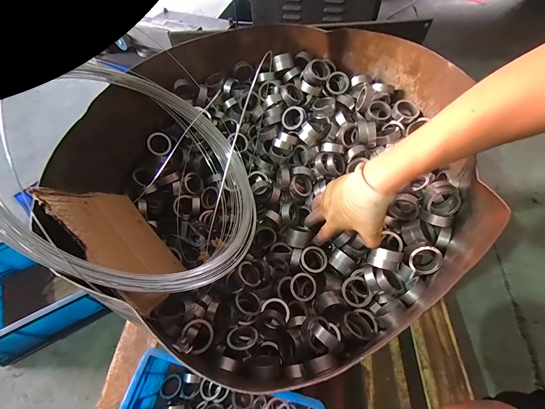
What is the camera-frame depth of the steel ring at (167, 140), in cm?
52.4
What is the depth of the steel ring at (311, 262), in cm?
44.3
